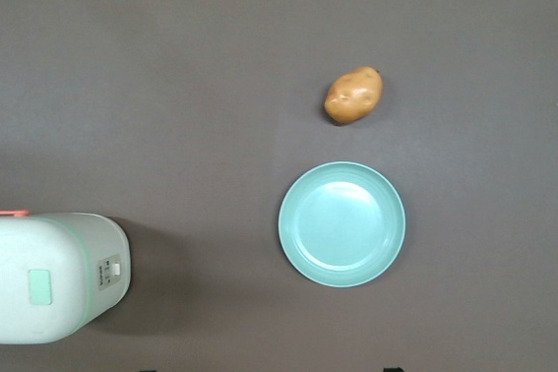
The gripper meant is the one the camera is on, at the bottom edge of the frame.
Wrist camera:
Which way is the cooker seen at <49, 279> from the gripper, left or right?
Left
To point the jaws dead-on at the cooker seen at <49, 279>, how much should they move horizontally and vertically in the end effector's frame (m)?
0.293 meters to the left; 0.038 meters down
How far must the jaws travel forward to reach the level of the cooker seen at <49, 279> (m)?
0.296 meters
